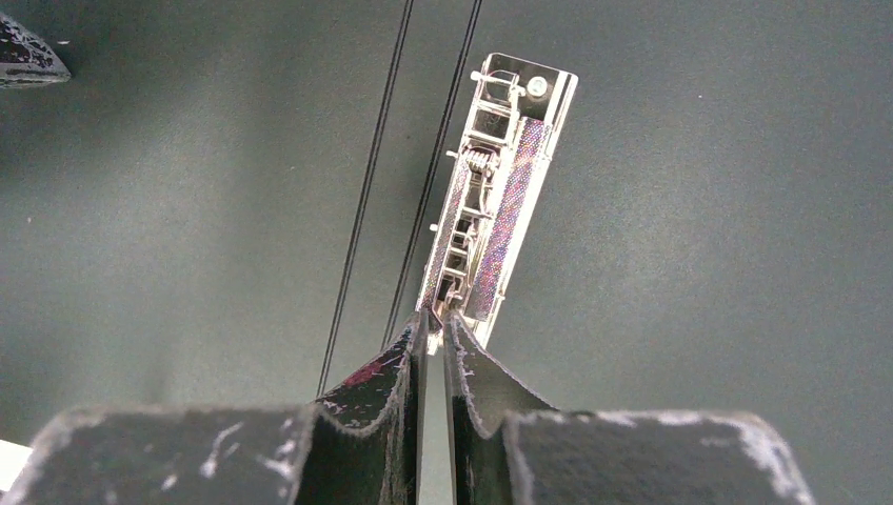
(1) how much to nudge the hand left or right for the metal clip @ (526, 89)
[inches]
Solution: Right by 1.1 in
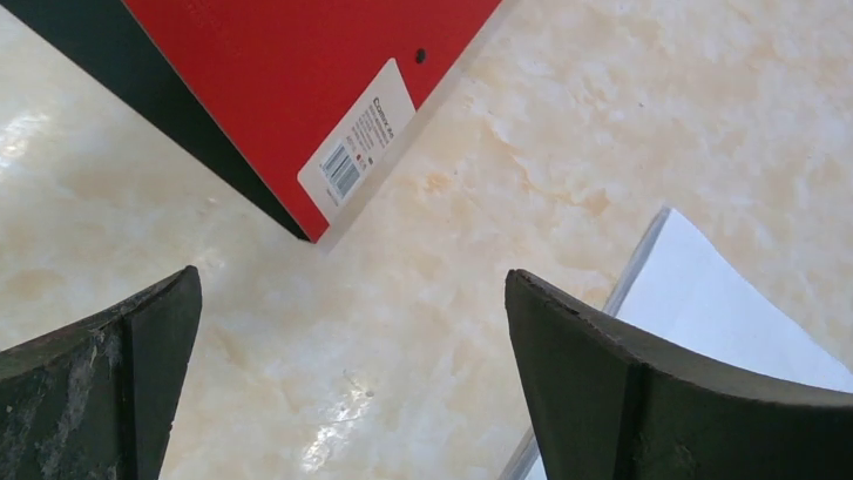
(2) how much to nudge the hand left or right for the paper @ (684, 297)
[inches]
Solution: Right by 8.3 in
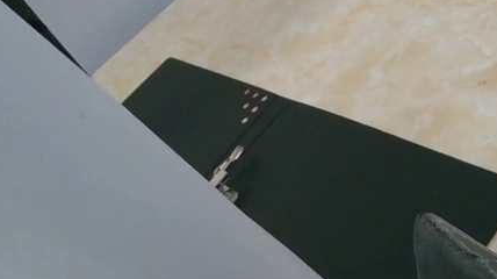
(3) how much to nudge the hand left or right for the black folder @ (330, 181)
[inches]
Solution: Right by 1.1 in
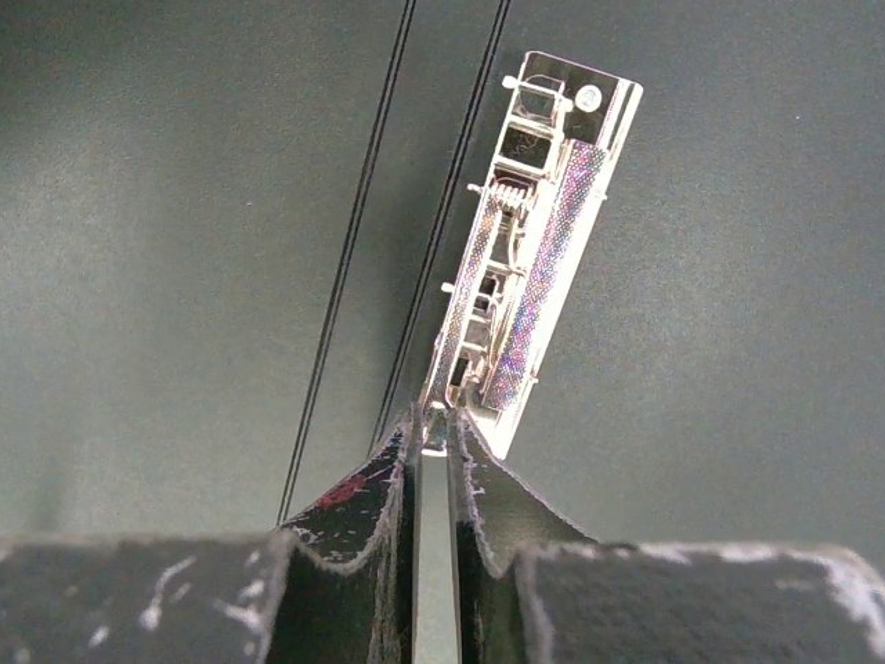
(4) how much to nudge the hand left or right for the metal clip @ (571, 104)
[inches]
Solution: Right by 1.2 in
